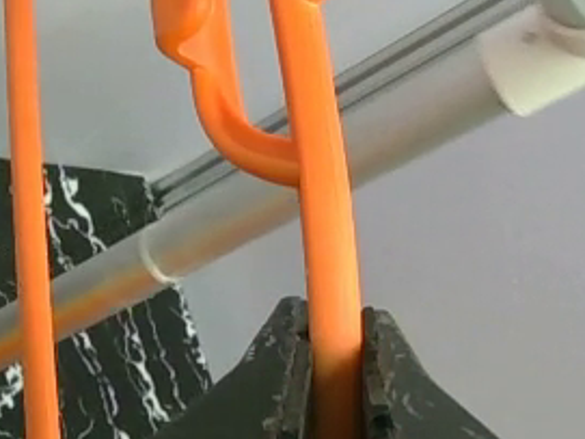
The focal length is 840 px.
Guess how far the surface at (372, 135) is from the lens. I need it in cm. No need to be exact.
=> 25 centimeters
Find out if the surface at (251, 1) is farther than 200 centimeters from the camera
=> Nope
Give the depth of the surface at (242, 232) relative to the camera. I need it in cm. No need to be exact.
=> 28 centimeters
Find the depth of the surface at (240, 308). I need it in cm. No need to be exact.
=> 97 centimeters
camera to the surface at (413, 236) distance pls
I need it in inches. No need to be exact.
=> 34 inches
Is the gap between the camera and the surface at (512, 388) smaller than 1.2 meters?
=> Yep
